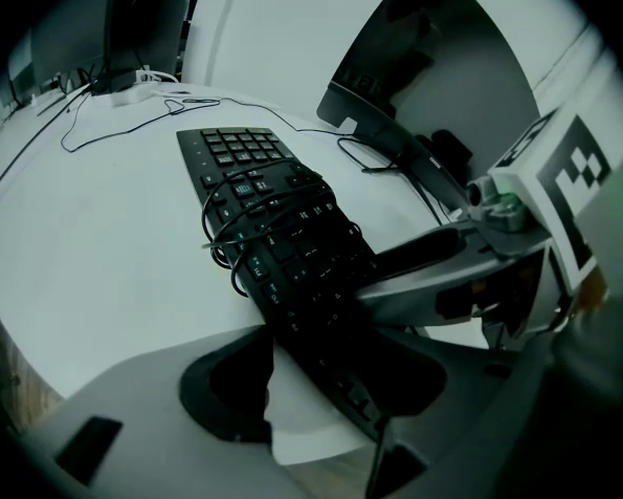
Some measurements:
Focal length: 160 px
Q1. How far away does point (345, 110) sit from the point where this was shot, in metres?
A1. around 0.315 meters

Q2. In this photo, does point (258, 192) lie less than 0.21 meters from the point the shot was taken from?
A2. yes

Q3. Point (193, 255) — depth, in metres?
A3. around 0.114 meters

